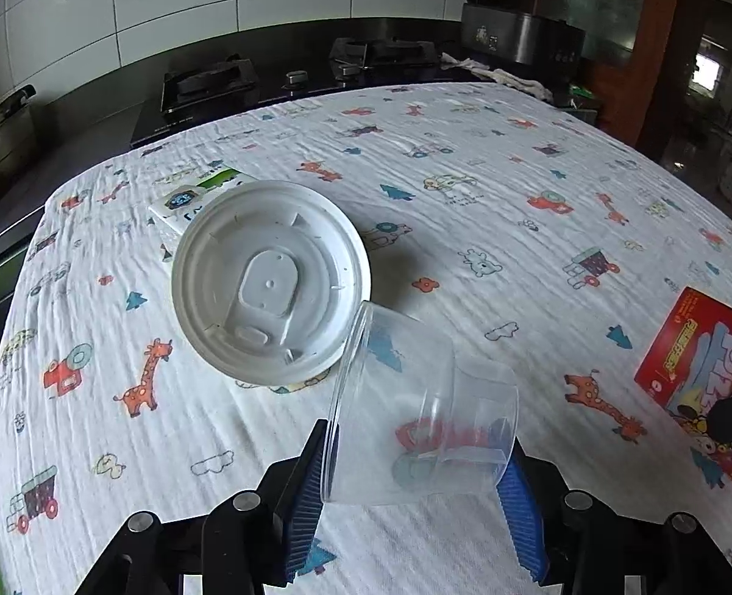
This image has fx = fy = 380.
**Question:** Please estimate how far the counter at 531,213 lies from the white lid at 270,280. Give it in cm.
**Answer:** ~20.8 cm

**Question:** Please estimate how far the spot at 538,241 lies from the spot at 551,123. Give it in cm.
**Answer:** ~33.6 cm

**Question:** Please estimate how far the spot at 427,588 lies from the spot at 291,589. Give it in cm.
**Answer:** ~5.1 cm

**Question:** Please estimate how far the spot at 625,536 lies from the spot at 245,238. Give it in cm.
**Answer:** ~18.6 cm

